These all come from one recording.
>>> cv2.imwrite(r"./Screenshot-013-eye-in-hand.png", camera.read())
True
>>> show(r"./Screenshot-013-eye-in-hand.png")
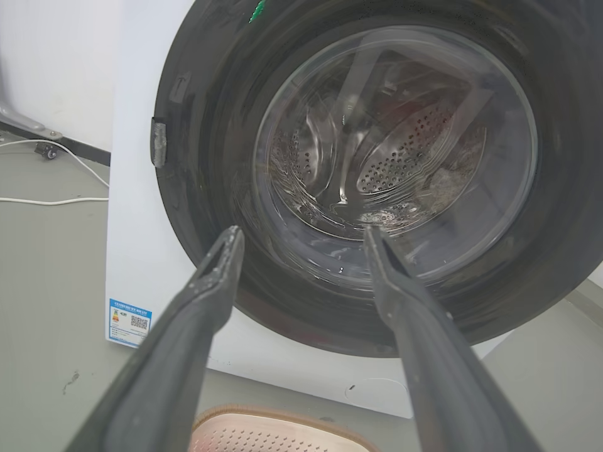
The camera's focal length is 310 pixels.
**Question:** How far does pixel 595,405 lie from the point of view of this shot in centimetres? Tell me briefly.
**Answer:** Its depth is about 84.5 centimetres.

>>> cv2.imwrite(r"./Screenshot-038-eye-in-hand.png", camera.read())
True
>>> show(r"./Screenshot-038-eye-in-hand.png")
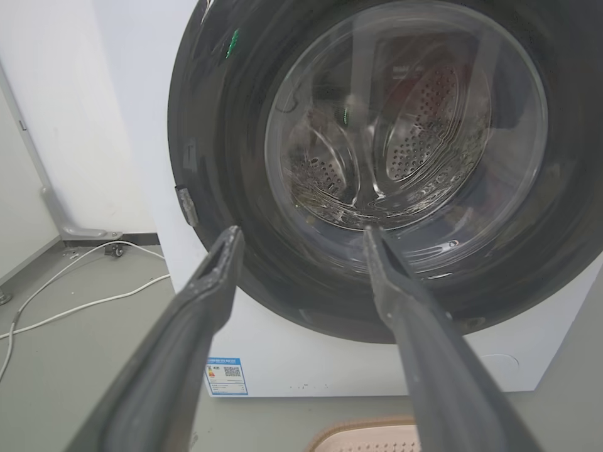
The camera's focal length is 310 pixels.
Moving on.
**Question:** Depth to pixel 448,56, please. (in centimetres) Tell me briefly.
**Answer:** It's roughly 31.6 centimetres from the lens.

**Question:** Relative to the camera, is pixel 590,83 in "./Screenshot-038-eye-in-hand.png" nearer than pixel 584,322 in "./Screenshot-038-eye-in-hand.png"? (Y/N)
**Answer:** Y.

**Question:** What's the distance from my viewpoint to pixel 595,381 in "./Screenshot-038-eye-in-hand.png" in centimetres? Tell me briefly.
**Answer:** About 58.6 centimetres.

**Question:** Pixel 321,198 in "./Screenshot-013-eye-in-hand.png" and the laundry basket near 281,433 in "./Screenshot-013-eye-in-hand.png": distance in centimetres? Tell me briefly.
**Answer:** Around 35.7 centimetres, point to point.

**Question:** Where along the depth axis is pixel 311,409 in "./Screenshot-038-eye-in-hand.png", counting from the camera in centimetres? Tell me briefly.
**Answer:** 61.8 centimetres, roughly.

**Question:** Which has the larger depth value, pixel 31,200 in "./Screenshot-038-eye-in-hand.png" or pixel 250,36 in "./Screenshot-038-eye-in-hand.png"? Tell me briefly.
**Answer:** It would be pixel 31,200 in "./Screenshot-038-eye-in-hand.png".

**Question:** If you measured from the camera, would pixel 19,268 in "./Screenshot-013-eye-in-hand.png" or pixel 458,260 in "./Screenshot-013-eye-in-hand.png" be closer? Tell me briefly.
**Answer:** Pixel 458,260 in "./Screenshot-013-eye-in-hand.png", I think.

